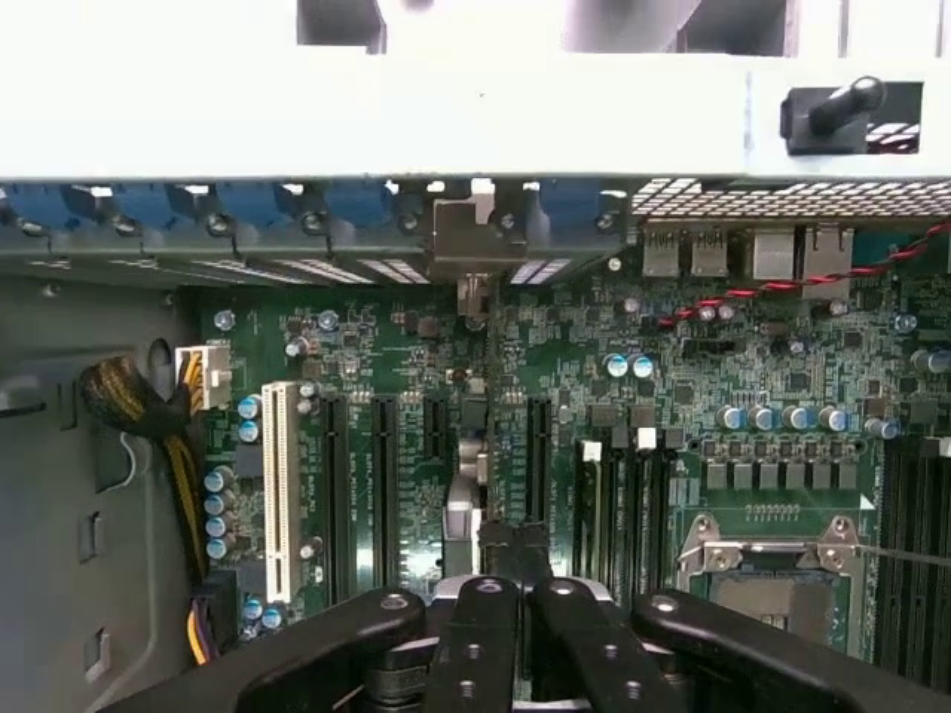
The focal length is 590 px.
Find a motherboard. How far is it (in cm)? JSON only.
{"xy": [691, 453], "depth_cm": 23.5}
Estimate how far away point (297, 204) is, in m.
0.121
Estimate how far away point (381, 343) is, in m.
0.235
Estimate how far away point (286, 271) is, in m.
0.171
